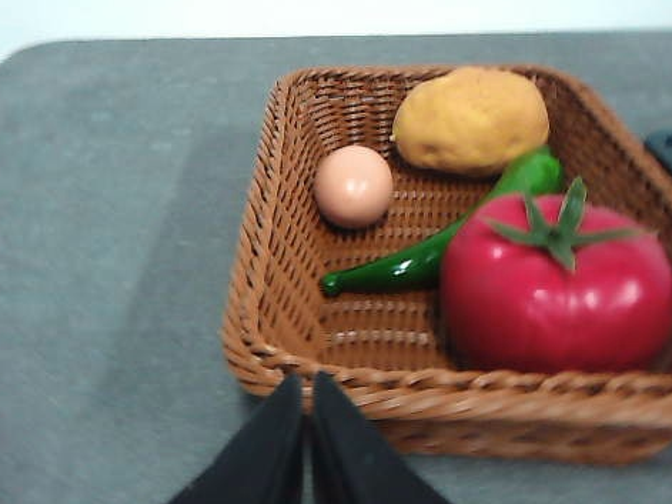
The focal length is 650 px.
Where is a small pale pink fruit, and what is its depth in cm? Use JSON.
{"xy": [353, 184], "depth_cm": 33.9}
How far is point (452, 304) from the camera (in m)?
0.254
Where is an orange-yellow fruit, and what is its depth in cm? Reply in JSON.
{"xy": [471, 116], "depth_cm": 37.0}
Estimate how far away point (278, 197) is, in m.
0.302
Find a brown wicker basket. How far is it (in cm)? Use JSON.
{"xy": [268, 250], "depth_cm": 26.3}
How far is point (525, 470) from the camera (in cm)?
24.6
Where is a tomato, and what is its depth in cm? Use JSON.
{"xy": [558, 287], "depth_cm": 22.2}
